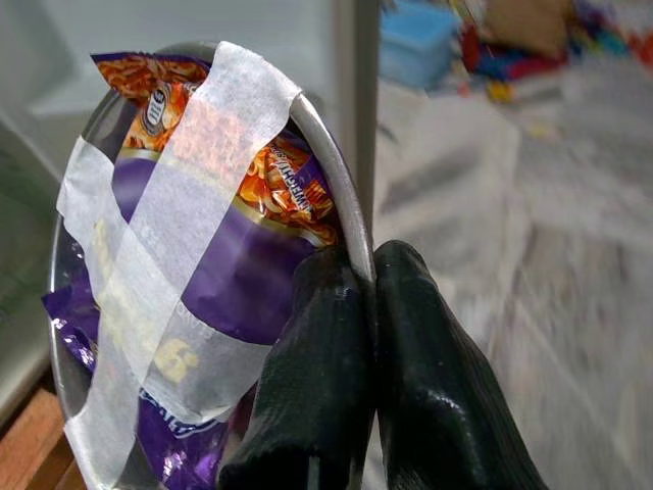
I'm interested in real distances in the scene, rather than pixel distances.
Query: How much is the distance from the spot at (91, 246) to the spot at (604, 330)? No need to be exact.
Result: 100 cm
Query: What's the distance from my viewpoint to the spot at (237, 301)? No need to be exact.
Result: 12 cm
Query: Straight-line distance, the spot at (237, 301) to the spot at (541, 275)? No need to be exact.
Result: 98 cm
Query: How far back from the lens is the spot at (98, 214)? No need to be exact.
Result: 16 cm
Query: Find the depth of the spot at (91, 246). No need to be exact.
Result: 16 cm
